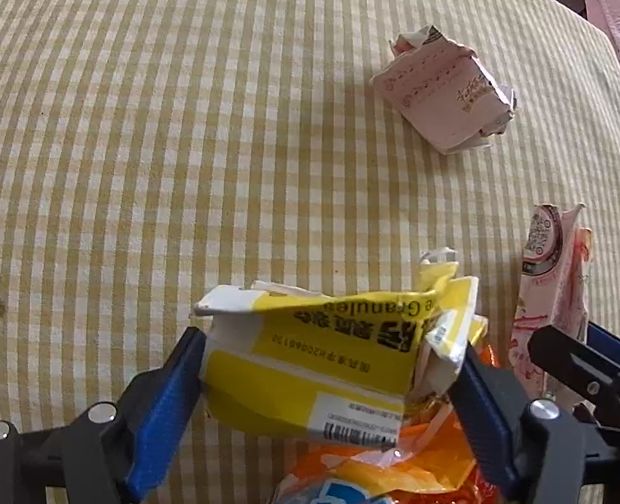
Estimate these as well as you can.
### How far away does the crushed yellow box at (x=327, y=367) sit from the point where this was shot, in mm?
95 millimetres

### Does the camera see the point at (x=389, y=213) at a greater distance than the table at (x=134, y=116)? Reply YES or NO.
YES

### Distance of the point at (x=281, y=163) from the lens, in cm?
16.3 centimetres

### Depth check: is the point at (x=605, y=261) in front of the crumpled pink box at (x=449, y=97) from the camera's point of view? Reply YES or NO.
NO

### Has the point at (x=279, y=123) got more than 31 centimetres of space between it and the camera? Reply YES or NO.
NO

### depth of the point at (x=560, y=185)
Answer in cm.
21.0 centimetres

